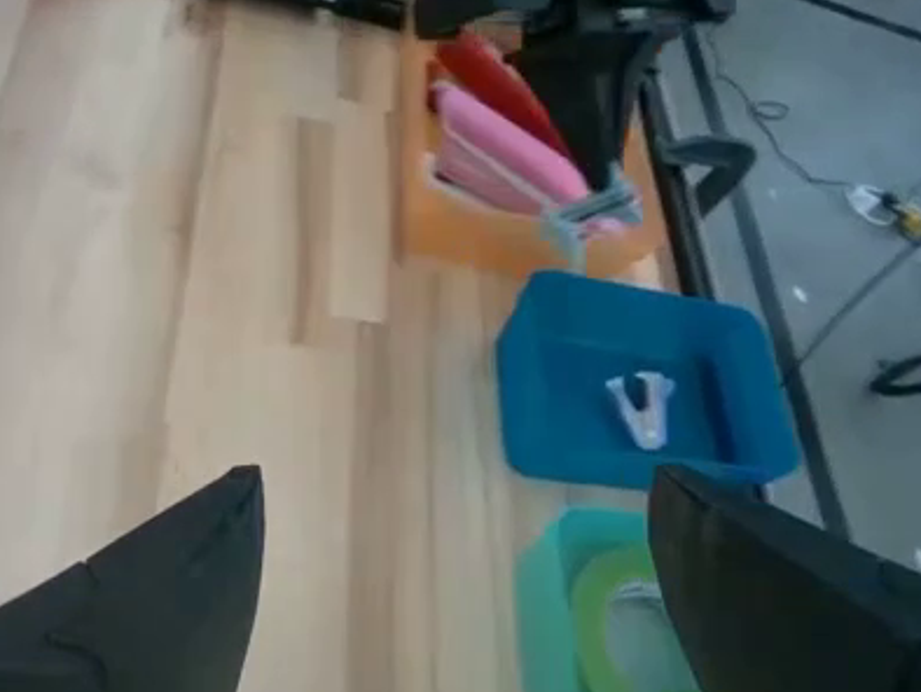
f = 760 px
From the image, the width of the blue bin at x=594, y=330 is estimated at 13.5 cm.
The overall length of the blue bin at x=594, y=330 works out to 19.5 cm.
